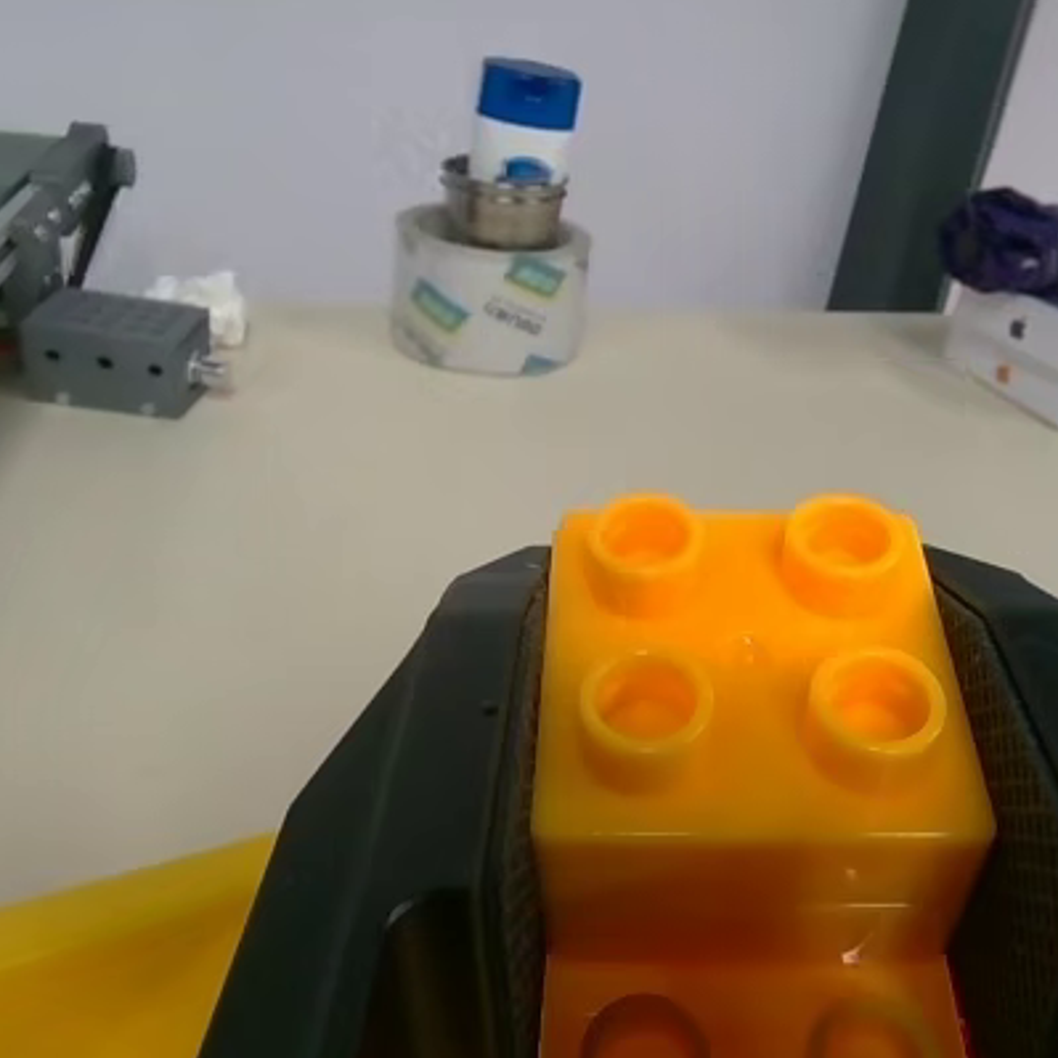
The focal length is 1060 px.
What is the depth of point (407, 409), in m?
0.454
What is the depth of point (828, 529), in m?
0.087
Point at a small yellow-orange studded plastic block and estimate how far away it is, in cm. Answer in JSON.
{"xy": [751, 727], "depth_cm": 7.4}
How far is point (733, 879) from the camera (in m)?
0.070
